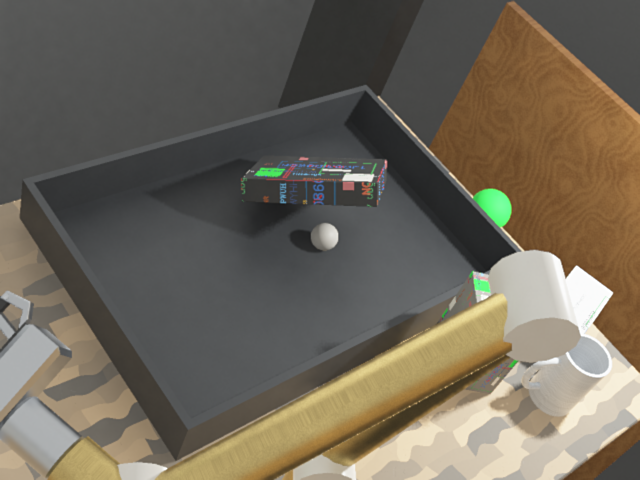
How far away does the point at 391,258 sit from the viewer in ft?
4.39

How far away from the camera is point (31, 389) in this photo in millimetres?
678

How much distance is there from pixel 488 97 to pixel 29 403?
1276 mm

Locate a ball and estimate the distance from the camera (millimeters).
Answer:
[324, 236], 1277 millimeters

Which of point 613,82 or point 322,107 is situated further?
point 613,82

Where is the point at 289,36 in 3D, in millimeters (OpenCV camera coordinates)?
(-111, -742, 3245)

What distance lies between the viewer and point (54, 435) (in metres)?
0.67

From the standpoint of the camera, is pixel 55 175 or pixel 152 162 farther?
pixel 152 162

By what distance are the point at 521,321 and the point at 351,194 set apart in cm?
57.5

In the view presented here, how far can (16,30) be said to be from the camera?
2825mm

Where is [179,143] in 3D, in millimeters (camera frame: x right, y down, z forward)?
(-199, -137, 1260)

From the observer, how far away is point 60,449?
2.184 ft

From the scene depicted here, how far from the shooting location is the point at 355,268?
51.24 inches

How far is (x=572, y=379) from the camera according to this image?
1.18 m

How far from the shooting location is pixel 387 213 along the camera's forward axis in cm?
139.8

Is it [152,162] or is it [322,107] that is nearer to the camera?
[152,162]

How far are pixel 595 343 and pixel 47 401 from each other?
28.08 inches

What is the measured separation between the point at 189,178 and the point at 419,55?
7.428 ft
